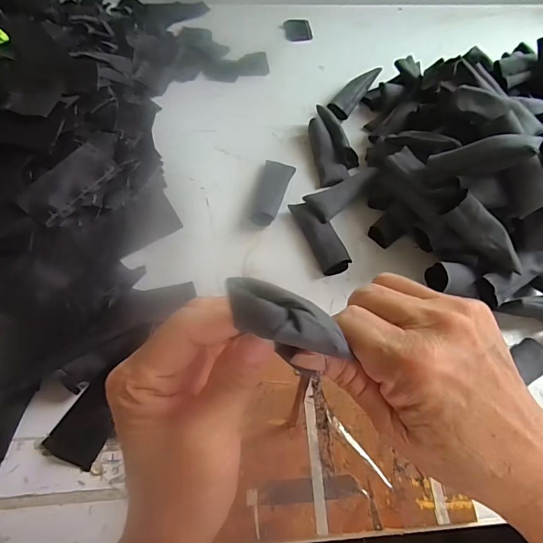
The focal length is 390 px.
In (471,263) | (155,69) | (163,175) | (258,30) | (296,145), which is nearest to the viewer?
(471,263)

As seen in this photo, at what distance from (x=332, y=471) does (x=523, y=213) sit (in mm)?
329

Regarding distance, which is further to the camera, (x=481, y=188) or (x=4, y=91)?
(x=4, y=91)

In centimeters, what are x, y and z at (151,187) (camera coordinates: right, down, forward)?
(-15.4, -10.8, 50.1)

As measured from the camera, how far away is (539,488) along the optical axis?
153 millimetres

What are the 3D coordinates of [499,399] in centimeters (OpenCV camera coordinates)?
(9.1, 5.1, 15.5)

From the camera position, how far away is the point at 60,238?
0.439 meters

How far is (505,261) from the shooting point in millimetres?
409

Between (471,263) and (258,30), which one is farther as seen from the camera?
(258,30)

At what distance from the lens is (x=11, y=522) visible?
13.09 inches

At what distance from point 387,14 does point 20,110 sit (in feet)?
2.283

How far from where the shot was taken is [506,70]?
49.9 cm

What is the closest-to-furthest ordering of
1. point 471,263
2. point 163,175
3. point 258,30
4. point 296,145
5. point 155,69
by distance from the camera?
1. point 471,263
2. point 163,175
3. point 296,145
4. point 155,69
5. point 258,30

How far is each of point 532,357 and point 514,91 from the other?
13.47 inches

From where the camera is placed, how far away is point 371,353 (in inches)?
6.20

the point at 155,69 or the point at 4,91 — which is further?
the point at 155,69

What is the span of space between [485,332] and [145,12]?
81.7cm

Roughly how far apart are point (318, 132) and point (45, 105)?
0.354 m

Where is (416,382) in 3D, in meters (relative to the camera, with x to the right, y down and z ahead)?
(0.054, 0.041, 0.145)

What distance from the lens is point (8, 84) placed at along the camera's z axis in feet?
1.633

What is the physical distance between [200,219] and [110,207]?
10.7 cm

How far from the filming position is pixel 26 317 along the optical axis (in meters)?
0.401

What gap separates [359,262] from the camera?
0.477m
